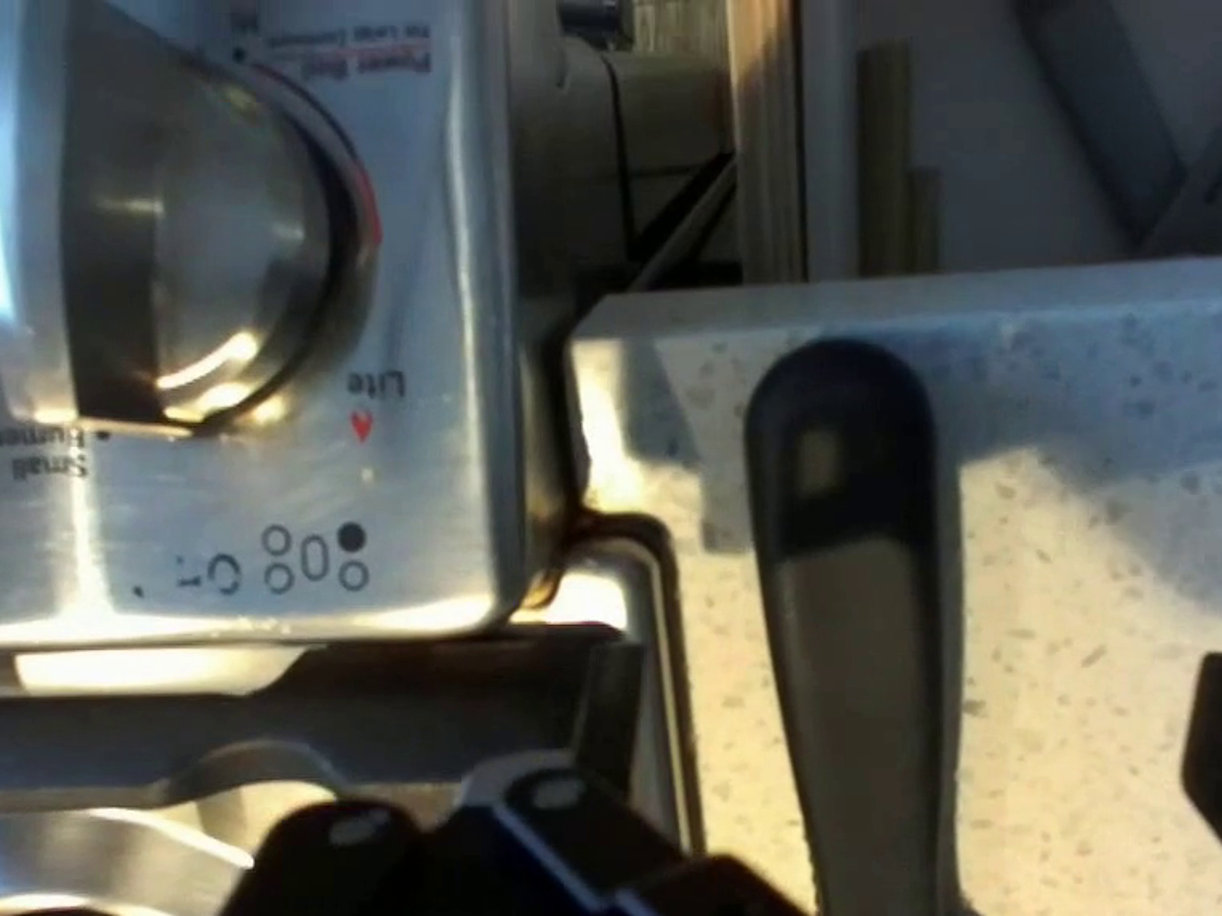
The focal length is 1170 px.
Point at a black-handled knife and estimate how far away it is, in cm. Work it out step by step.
Location: (844, 514)
Endpoints: (773, 658), (946, 645)
Size in the image = sqrt((946 - 773)**2 + (658 - 645)**2) = 173 px
True size ~ 2.8 cm
Distance from the camera = focal length * true size / size in the image = 1170 * 2.8 / 173 = 18.9 cm
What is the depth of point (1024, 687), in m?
0.210
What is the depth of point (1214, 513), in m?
0.193
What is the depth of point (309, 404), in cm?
17.7
